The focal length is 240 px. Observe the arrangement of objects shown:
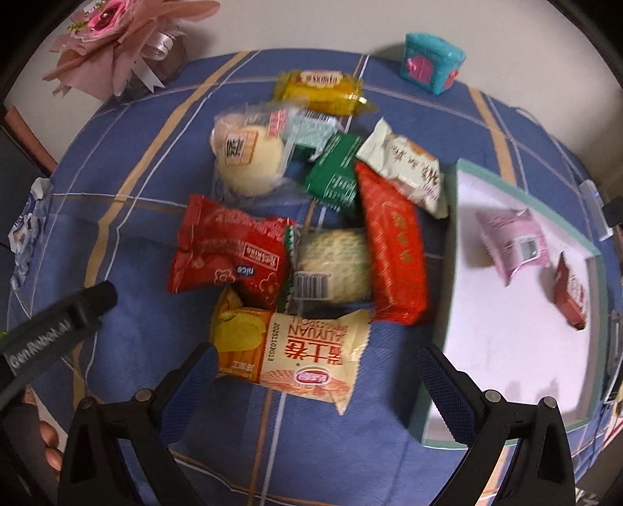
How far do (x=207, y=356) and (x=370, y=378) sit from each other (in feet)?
0.349

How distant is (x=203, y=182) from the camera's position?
0.636ft

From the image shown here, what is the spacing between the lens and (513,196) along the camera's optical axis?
0.556 ft

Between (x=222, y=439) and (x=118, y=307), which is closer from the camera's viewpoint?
(x=222, y=439)

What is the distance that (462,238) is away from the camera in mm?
174

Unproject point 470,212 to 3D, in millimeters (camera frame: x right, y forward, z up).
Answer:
(141, 181, 56)

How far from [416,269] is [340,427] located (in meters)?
0.119

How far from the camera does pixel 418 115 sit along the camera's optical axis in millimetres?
220

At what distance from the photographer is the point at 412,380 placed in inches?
5.73

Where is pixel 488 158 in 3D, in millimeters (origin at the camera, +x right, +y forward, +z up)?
(204, 203, 136)

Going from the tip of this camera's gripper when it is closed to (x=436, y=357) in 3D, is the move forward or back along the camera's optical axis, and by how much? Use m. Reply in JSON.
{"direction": "back", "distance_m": 0.045}

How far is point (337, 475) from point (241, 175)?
0.718 ft

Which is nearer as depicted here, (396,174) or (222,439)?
(222,439)

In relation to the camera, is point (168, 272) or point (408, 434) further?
point (168, 272)

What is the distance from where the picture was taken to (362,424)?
0.137 meters

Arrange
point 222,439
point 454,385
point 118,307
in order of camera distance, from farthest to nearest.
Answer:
point 118,307 > point 222,439 > point 454,385

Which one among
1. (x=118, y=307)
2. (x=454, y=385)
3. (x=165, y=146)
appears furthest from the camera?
(x=165, y=146)

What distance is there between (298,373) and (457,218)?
14.9cm

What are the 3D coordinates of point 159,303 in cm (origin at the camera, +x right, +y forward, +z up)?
(-12.5, 16.2, -2.3)

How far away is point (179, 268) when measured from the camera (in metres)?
0.130

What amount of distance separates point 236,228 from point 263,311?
0.165 feet

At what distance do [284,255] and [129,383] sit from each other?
0.172m

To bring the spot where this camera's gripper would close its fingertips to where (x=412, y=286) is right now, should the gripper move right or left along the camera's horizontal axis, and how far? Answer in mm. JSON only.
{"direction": "right", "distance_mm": 62}

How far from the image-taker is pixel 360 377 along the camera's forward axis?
0.147 meters

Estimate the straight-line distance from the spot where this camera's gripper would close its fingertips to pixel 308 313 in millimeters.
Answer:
28

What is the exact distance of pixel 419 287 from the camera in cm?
14.9

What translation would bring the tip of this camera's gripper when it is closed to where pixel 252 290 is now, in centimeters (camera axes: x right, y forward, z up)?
(-3.7, 0.7, 2.7)
